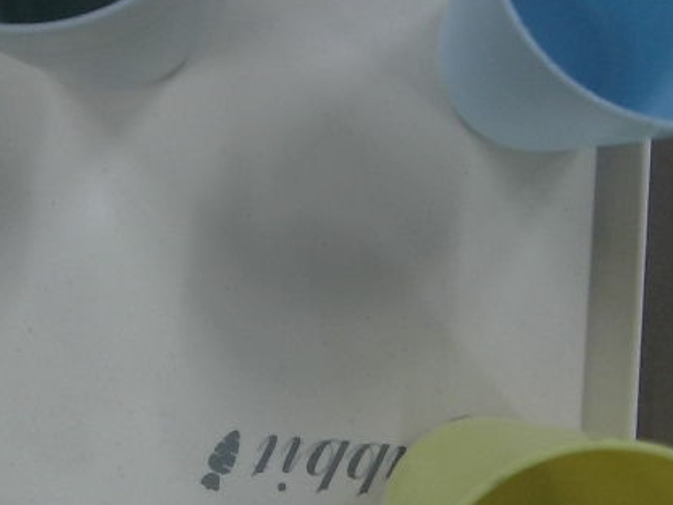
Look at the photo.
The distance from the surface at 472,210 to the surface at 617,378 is 63 mm.
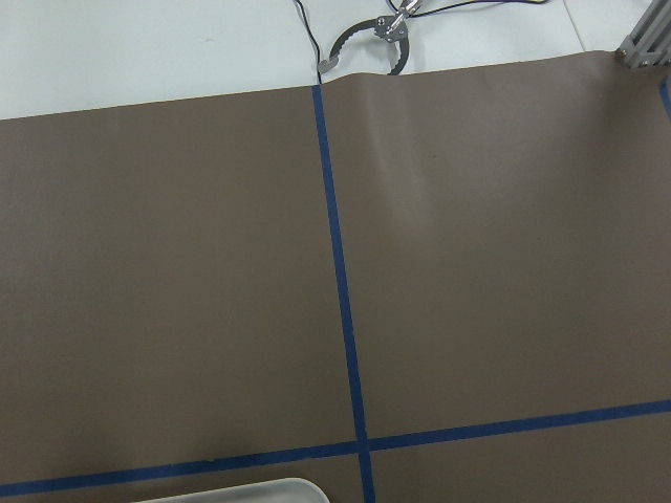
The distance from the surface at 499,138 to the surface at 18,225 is 529 mm.
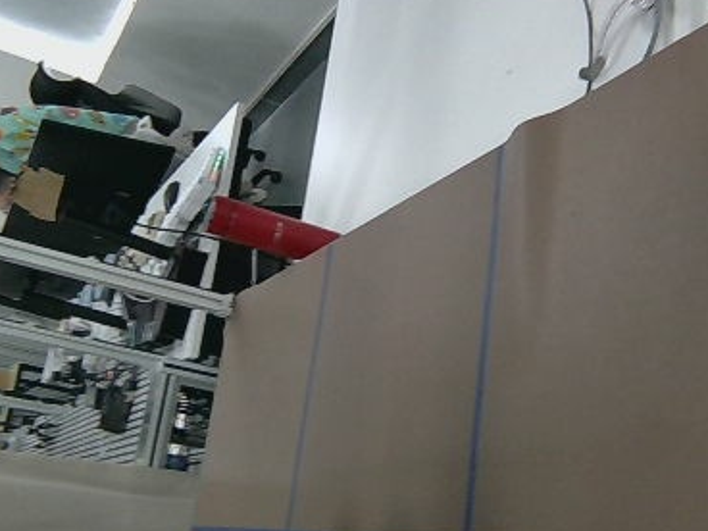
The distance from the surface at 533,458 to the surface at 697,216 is 241 mm.
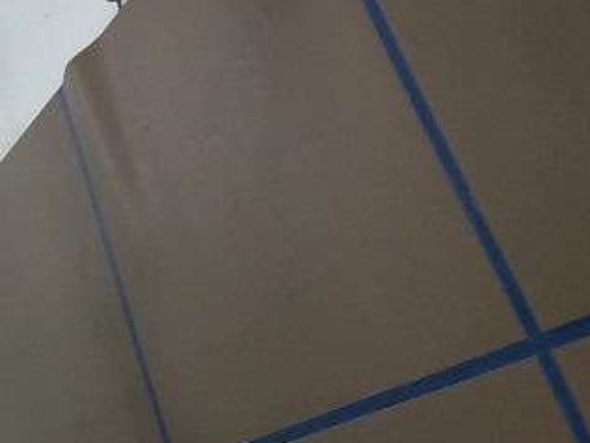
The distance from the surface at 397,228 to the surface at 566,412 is 142 mm.
